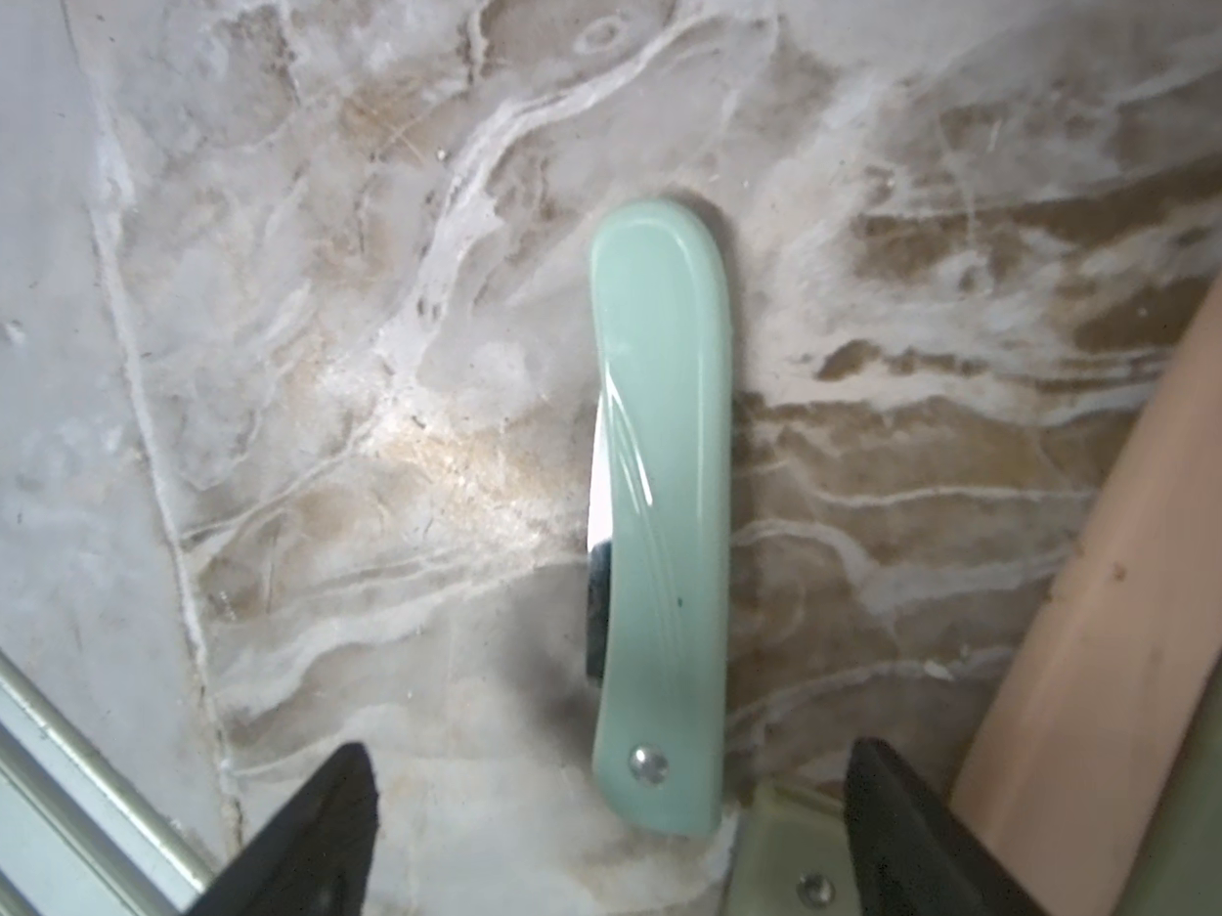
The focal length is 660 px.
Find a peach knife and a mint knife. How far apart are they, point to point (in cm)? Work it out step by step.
Peach knife: at (1194, 551), depth ≈ 9.1 cm
Mint knife: at (660, 511), depth ≈ 10.6 cm
Difference across the image ≈ 7.3 cm
Depth difference = 10.6 - 9.1 = 1.5 cm
Straight-line distance = √(difference across the image² + depth difference²) = √(7.3² + 1.5²) = 7.5 cm
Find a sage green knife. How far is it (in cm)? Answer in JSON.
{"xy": [784, 875], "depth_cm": 10.9}
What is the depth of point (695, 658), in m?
0.106
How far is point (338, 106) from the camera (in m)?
0.124
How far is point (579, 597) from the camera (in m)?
0.120
